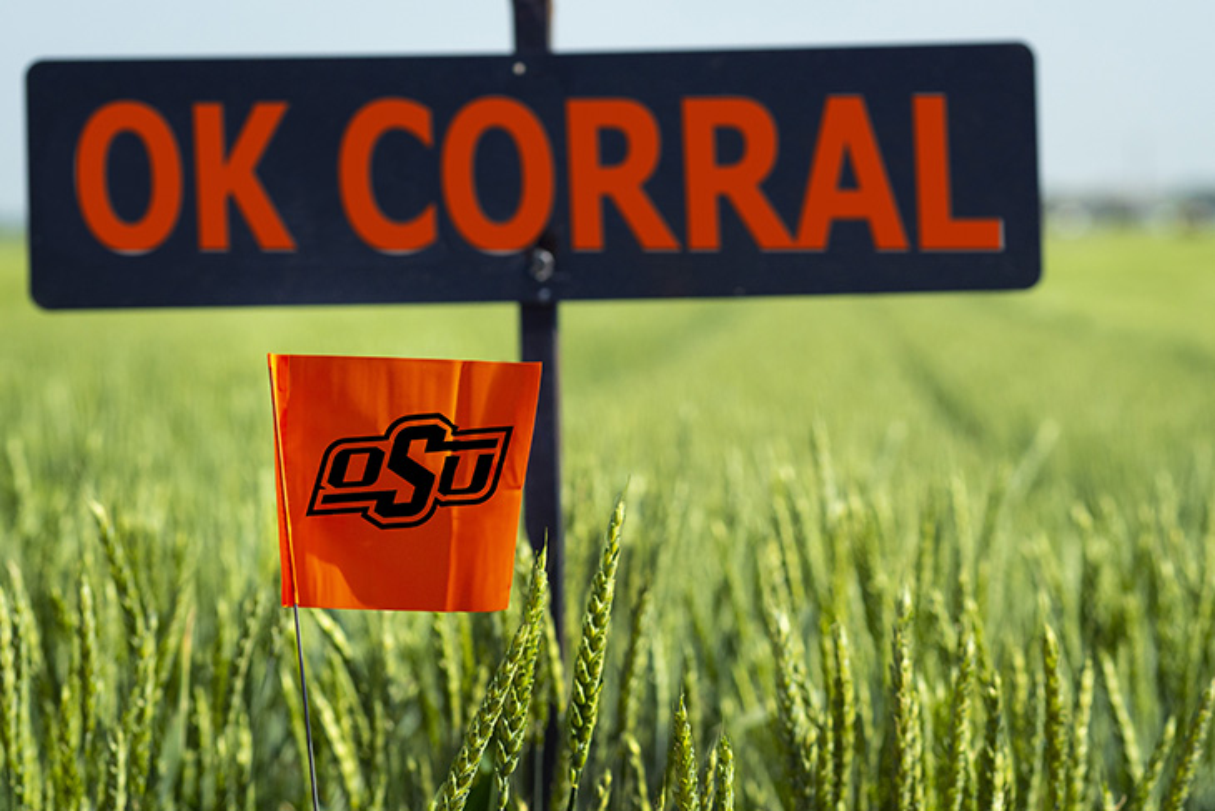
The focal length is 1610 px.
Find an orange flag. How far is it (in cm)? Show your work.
Position in the image: (400, 478)
Edges: (347, 605), (450, 362)
Apparent span = √((450 - 347)² + (605 - 362)²) = 264 px
Actual span ≈ 10.5 cm
Depth = focal length × actual span / apparent span = 1610 × 10.5 / 264 = 64.0 cm
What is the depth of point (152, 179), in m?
0.822
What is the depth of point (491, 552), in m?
0.648
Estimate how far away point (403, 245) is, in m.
0.831
